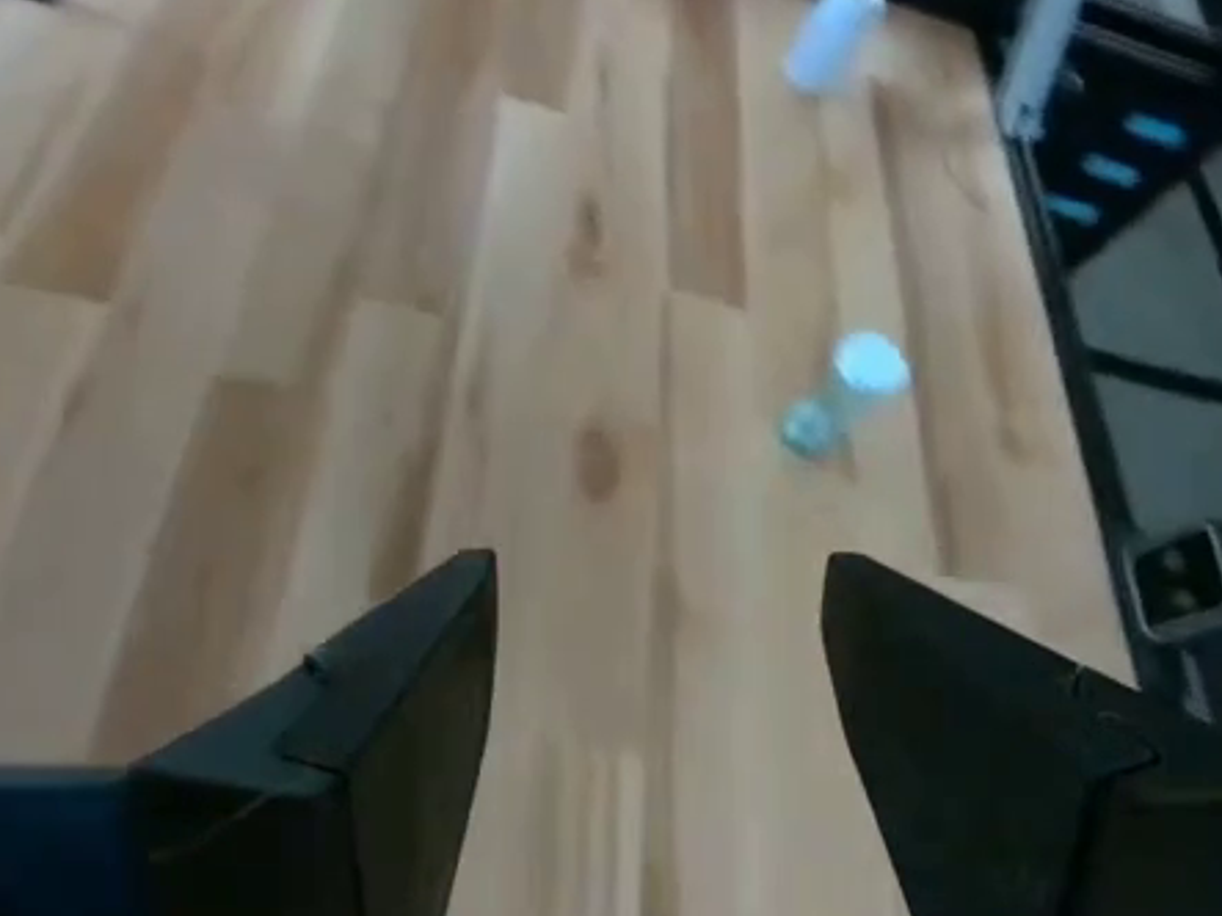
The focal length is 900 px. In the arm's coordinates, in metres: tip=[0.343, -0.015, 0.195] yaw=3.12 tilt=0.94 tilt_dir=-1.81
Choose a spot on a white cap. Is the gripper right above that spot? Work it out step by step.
White cap: pixel (870, 360)
Going straight down, the gripper lands at: (443, 840)
Gap right in the image ≈ 0.143 m
Gap up in the image ≈ 0.172 m
Image right, in the arm's axes = (cos(yaw), sin(yaw)) = (cos(3.12), sin(3.12)) = (-1.000, 0.022)
Image up, in the arm's axes = (-sin(yaw), cos(yaw)) = (-0.022, -1.000)
Move = gap right · image right + gap up · image up = 0.143 · (-1.000, 0.022) + 0.172 · (-0.022, -1.000) = (-0.147, -0.169) m
Target = tip + move = (0.343, -0.015) + (-0.147, -0.169) = (0.196, -0.184) m
Length of the move = √((-0.147)² + (-0.169)²) = 0.224 m
Lined up (within 0.02 m)? 0.224 ≥ 0.02, so no
